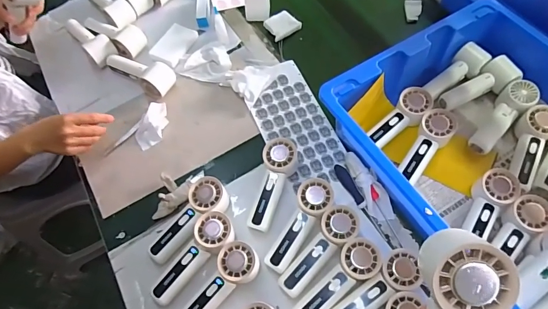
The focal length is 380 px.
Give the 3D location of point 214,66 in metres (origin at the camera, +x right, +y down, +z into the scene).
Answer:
(-0.128, -0.191, 0.834)

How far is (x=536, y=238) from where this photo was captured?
22.61 inches

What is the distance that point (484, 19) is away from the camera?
754 millimetres

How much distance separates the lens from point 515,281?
0.869ft

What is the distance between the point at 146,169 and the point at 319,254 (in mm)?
367

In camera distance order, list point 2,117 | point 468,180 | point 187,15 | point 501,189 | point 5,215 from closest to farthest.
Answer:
point 501,189, point 468,180, point 2,117, point 187,15, point 5,215

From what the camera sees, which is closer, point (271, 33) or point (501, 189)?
point (501, 189)

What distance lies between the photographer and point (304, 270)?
0.575 metres

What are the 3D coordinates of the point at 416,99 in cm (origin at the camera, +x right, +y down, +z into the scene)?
(26.1, -10.1, 70.5)

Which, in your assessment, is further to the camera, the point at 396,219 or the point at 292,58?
the point at 292,58

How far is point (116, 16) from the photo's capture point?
91.3 cm

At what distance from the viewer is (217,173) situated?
702 millimetres

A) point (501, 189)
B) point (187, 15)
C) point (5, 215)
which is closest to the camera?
point (501, 189)

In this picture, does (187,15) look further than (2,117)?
Yes

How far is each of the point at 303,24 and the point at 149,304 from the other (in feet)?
2.201

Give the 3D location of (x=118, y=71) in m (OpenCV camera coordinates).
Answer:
(-0.344, -0.183, 0.854)

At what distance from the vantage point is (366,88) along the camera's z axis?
2.200 ft

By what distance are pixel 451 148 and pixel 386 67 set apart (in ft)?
0.616

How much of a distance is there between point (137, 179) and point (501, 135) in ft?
2.198

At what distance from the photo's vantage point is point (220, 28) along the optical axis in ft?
2.831

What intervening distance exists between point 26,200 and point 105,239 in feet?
2.113

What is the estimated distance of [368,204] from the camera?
0.638 meters

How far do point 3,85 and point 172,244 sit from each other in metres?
0.515
